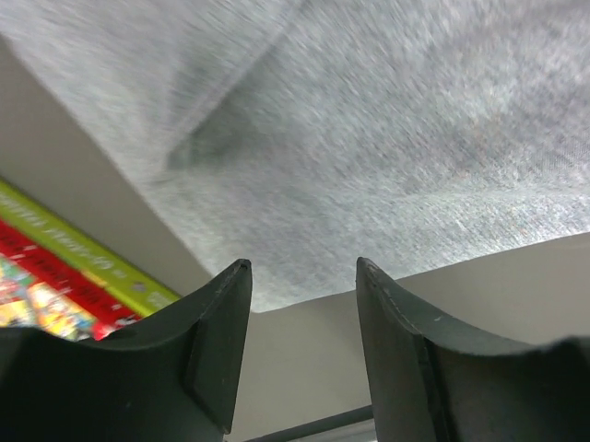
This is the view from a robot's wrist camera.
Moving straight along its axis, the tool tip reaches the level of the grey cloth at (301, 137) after 6.3 cm.
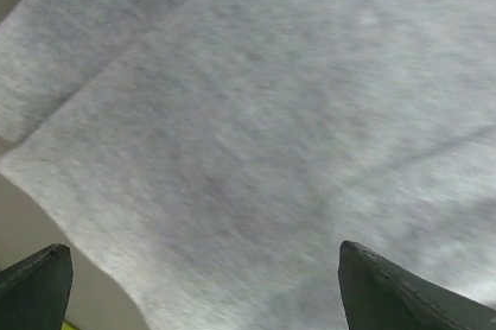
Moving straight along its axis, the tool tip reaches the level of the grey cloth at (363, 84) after 3.3 cm.
